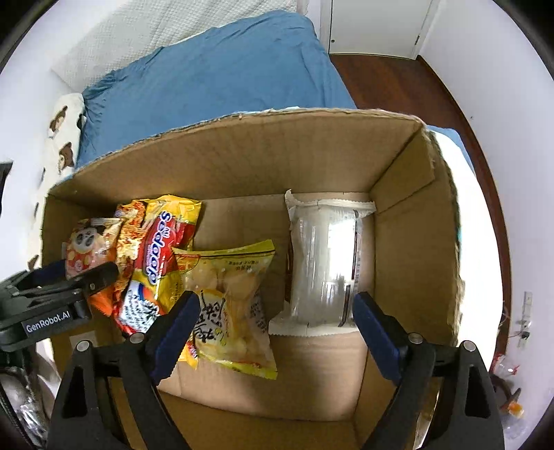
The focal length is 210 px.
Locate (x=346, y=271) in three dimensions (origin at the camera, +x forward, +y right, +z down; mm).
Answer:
(145, 51, 26)

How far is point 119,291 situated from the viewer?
169 millimetres

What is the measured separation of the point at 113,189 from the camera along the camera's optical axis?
148mm

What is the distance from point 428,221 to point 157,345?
0.449 ft

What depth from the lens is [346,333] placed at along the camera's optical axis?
0.17 m

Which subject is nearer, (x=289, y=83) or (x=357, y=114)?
(x=357, y=114)

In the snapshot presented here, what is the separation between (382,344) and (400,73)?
183.3 centimetres

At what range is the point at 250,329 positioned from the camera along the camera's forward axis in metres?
0.16

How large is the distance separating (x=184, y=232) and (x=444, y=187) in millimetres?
188

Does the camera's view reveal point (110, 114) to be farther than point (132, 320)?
Yes

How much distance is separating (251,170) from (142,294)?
14.3 cm

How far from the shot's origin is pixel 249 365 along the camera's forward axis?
0.510ft

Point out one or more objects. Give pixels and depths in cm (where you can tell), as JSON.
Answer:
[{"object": "yellow chip bag", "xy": [232, 305], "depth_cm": 14.5}, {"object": "box", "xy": [242, 156], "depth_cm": 11.9}, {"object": "clear silvery packet", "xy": [329, 263]}]

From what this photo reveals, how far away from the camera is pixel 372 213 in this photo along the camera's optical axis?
17.0cm

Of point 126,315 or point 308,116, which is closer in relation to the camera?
point 308,116

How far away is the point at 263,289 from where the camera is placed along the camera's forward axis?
181mm

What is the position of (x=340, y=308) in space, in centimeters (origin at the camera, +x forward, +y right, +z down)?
(14.8, 4.8, 5.5)

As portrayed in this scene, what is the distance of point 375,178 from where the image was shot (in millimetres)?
142
